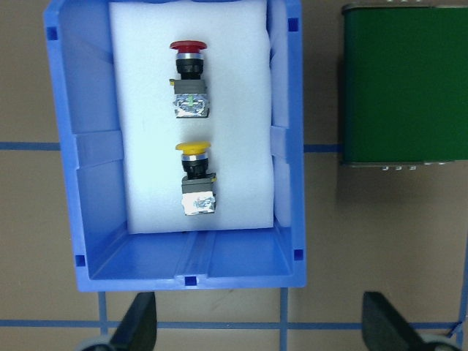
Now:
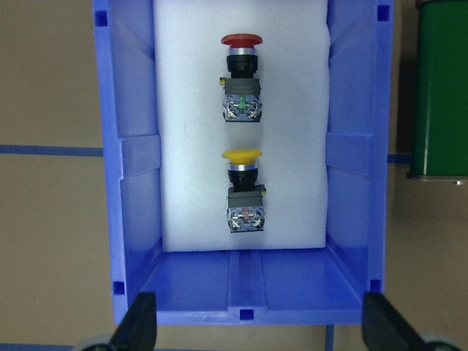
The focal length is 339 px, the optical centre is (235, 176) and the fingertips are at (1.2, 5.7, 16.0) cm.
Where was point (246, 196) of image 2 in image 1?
[198, 183]
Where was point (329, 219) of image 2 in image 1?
[275, 202]
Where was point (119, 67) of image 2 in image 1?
[72, 74]
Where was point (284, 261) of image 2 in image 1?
[235, 239]
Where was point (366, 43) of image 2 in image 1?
[284, 50]
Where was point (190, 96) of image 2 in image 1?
[147, 95]
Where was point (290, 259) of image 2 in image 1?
[241, 238]
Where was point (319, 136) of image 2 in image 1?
[263, 129]
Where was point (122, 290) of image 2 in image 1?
[83, 262]
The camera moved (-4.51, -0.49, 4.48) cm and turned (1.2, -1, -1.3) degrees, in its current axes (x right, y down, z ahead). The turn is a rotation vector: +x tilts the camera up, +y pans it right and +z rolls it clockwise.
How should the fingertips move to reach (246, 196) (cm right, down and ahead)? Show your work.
Match in image 1: (198, 183)
Lens distortion: small
Corrected for the turn = (198, 183) rotated by (-1.2, 1, 1.3) degrees = (204, 189)
Disparity in x = 204 - 246 = -42 px
Pixels from centre = 204 - 235 = -31 px
Depth = (focal length * move right - pixels from centre * move ahead) / disparity = (339 * (-4.51) - (-31) * 4.48) / (-42) = (-1528.89 - (-138.88)) / (-42) = -1390.01 / (-42) = 33.1 cm
Right of the camera = (x - centre x) * depth / focal length = (246 - 235) * 33.1 / 339 = 1.1 cm
Down from the camera = (y - centre y) * depth / focal length = (196 - 176) * 33.1 / 339 = 2.0 cm
Offset = (right, down, depth) - fingertips = (1.1, 2.0, 33.1) - (1.2, 5.7, 16.0) = (-0.1, -3.7, 17.1) cm
Between the fingers? no
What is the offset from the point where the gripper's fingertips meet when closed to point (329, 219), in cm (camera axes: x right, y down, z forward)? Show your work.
Match in image 1: (275, 202)
Lens distortion: small
Corrected for the turn = (275, 202) rotated by (-1.2, 1, 1.3) degrees = (280, 210)
Disparity in x = 280 - 329 = -49 px
Pixels from centre = 280 - 235 = 45 px
Depth = (focal length * move right - pixels from centre * move ahead) / disparity = (339 * (-4.51) - 45 * 4.48) / (-49) = (-1528.89 - 201.6) / (-49) = -1730.49 / (-49) = 35.3 cm
Right of the camera = (x - centre x) * depth / focal length = (329 - 235) * 35.3 / 339 = 9.8 cm
Down from the camera = (y - centre y) * depth / focal length = (219 - 176) * 35.3 / 339 = 4.5 cm
Offset = (right, down, depth) - fingertips = (9.8, 4.5, 35.3) - (1.2, 5.7, 16.0) = (8.6, -1.2, 19.3) cm
Between the fingers? no
